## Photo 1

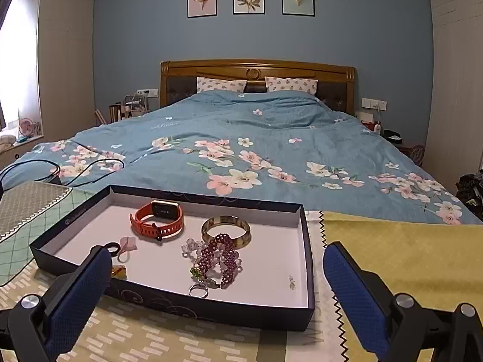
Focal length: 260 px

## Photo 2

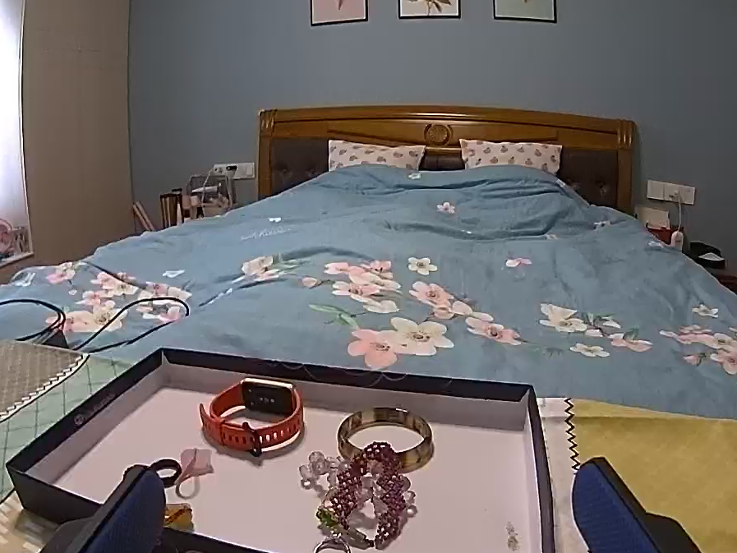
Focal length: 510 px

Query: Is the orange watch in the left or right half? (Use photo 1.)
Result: left
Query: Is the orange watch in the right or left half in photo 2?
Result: left
